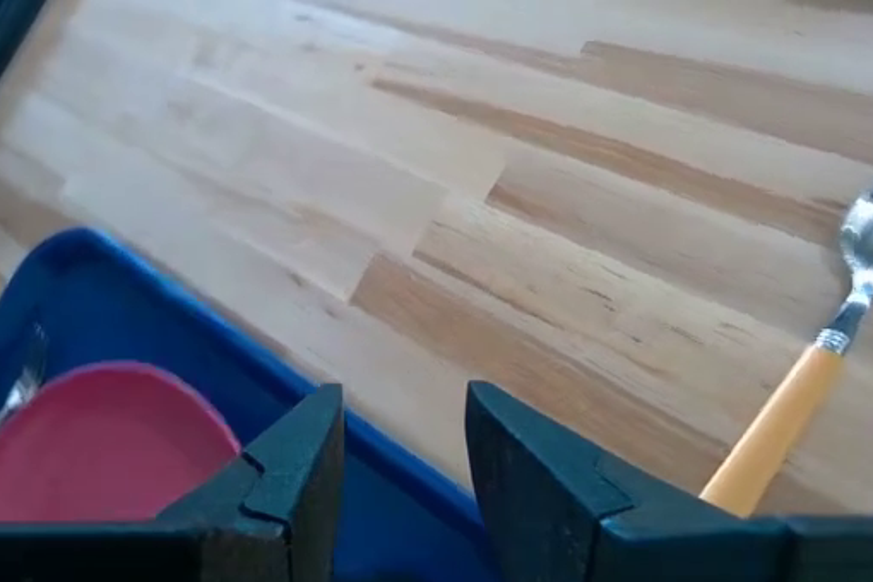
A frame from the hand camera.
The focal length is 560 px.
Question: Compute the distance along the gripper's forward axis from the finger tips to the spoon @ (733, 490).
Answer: That'd be 0.105 m.

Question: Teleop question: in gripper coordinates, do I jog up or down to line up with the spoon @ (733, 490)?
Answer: It's down in the gripper's frame.

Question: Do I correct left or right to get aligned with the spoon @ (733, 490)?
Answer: Hmm, right.

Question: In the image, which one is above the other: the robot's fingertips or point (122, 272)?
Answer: In the image, point (122, 272) is above the robot's fingertips.

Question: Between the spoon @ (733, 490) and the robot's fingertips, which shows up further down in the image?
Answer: In the image, the spoon @ (733, 490) appears further down.

